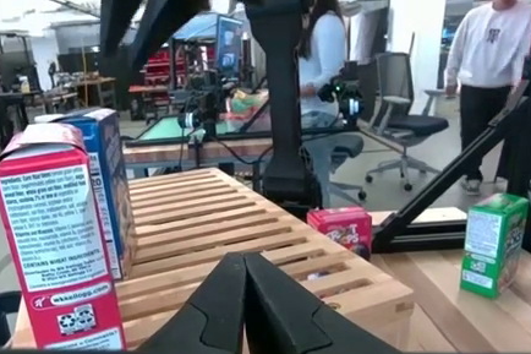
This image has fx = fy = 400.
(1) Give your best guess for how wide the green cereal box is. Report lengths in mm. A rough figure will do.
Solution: About 75 mm, judging by the image.
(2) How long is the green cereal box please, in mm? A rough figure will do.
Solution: Around 135 mm, longest side.
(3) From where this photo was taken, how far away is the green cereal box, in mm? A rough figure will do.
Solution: Maybe 482 mm.
